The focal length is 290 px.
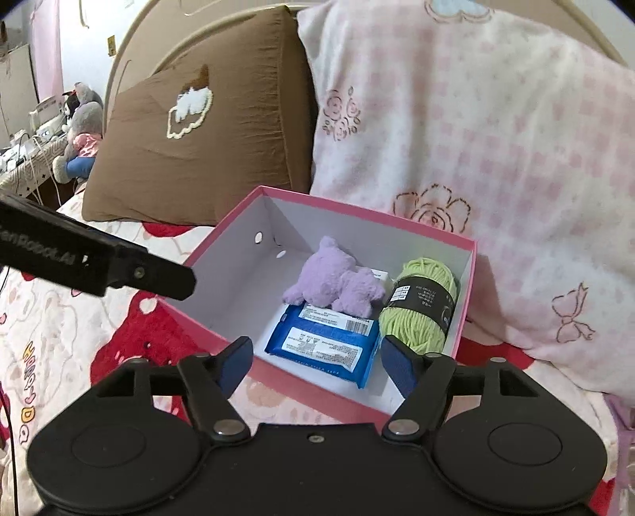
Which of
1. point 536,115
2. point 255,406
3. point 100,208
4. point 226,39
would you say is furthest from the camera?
point 100,208

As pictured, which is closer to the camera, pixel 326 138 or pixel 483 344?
pixel 483 344

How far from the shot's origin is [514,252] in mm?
271

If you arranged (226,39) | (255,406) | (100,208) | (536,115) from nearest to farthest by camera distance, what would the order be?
(536,115) → (255,406) → (226,39) → (100,208)

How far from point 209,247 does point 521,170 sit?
0.354m

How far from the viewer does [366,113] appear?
0.297 m

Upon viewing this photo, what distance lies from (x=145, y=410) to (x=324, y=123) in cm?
38.0

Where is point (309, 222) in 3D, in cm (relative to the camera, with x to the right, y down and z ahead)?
(-0.8, -6.9, 38.1)

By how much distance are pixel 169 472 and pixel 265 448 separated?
0.064 feet

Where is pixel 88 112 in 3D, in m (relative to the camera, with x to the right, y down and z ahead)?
(-0.927, -0.662, 0.792)

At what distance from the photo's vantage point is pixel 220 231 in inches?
13.31

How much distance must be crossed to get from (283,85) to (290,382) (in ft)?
1.226

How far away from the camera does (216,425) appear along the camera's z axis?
0.055 meters

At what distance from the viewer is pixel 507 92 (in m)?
0.202

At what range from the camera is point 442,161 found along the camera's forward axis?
28.4cm

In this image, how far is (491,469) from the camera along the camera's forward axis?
0.121 feet

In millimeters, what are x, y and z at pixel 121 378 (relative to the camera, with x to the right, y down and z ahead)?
(-57, 31, 70)

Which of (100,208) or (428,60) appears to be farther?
(100,208)

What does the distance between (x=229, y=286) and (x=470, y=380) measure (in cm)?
34.5

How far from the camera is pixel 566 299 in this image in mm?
232

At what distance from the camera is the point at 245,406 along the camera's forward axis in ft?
0.984

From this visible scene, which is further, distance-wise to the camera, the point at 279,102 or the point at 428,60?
the point at 279,102

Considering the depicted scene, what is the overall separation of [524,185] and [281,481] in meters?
0.320
